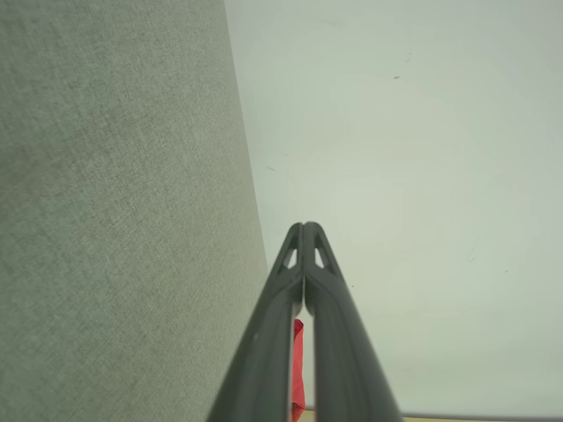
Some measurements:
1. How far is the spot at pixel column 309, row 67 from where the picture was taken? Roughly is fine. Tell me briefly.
The distance between the lens and the spot at pixel column 309, row 67 is 50 centimeters.
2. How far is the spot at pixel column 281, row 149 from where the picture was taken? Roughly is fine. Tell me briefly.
The distance between the lens and the spot at pixel column 281, row 149 is 56 centimeters.
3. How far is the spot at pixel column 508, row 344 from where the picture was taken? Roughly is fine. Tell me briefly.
The distance between the lens and the spot at pixel column 508, row 344 is 63 centimeters.
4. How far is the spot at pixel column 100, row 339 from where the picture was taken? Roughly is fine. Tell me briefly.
The distance between the lens and the spot at pixel column 100, row 339 is 18 centimeters.
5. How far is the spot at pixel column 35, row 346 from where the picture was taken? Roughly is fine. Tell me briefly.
The distance between the lens and the spot at pixel column 35, row 346 is 14 centimeters.
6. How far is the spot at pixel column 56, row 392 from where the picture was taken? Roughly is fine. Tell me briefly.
The distance between the lens and the spot at pixel column 56, row 392 is 15 centimeters.
